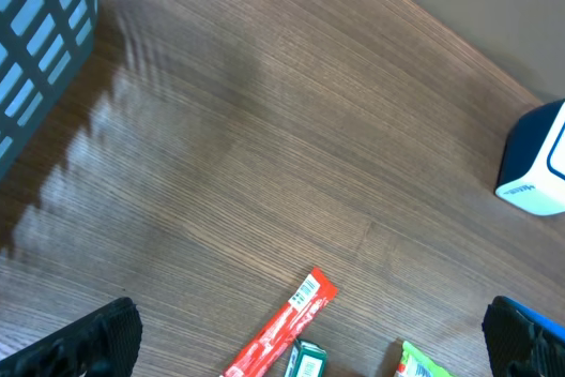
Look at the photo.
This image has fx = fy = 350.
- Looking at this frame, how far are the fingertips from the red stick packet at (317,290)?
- 245mm.
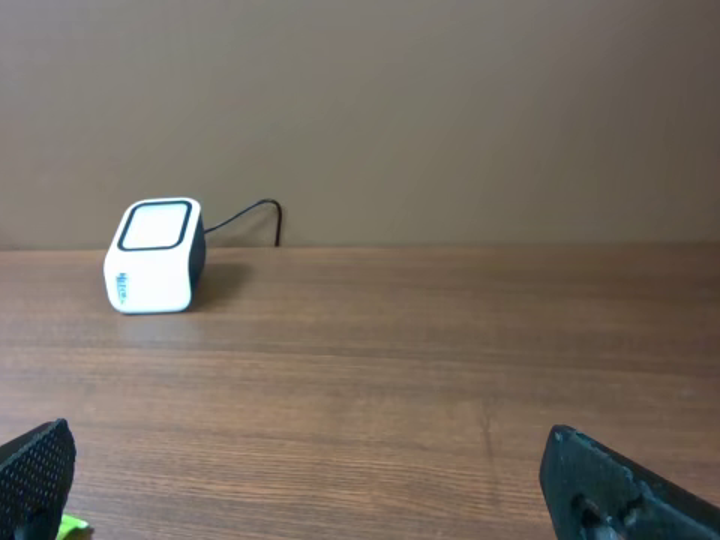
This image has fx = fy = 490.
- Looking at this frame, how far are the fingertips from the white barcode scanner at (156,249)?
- 432mm.
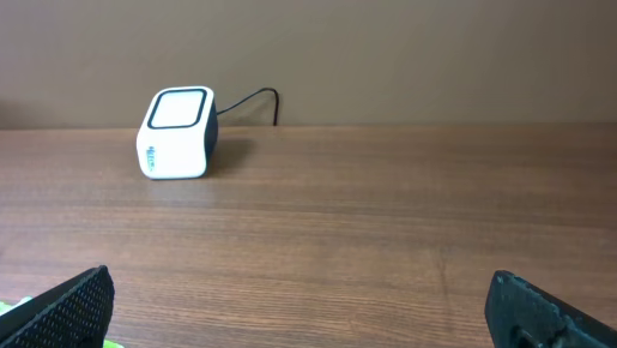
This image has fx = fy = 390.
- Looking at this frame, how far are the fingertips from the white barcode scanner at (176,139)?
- 420mm.
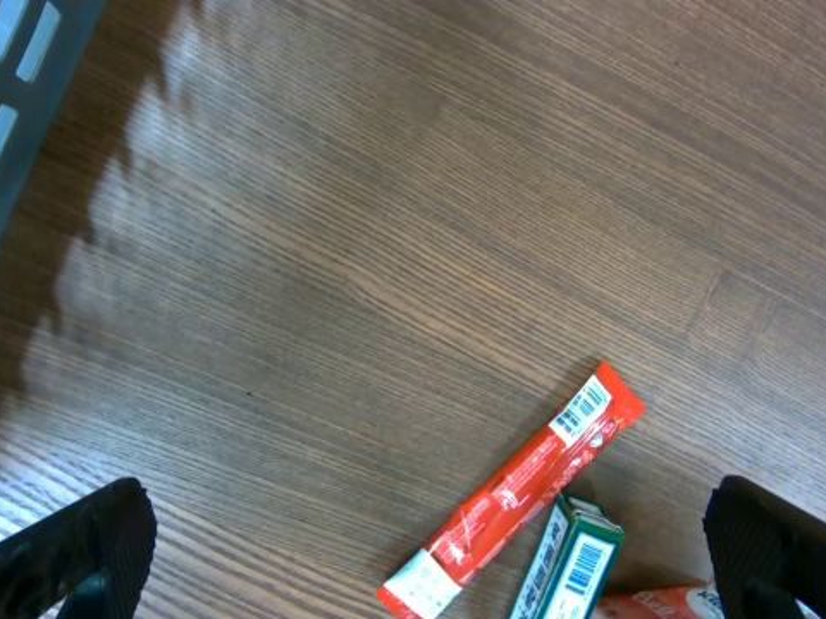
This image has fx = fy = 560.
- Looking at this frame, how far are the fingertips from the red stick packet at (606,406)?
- 196mm.
